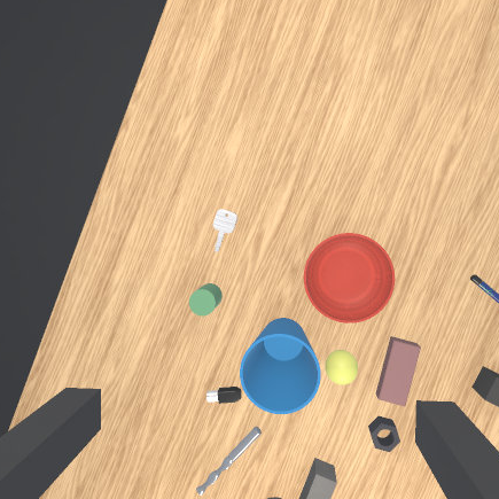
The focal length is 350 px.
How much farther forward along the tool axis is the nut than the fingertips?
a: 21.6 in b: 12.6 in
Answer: b
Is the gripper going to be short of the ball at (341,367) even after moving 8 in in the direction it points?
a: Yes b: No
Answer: a
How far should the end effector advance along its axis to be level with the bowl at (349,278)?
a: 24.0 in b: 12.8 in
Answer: b
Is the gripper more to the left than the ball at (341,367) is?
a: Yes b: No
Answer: a
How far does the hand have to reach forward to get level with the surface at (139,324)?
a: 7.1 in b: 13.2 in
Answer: b
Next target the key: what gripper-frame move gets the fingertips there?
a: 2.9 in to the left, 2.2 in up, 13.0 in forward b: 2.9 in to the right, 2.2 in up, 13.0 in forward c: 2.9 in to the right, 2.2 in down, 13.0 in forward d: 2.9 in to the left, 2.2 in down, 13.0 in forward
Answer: a
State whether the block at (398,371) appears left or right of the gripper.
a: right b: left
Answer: a
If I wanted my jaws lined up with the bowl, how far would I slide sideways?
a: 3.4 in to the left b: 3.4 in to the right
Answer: b
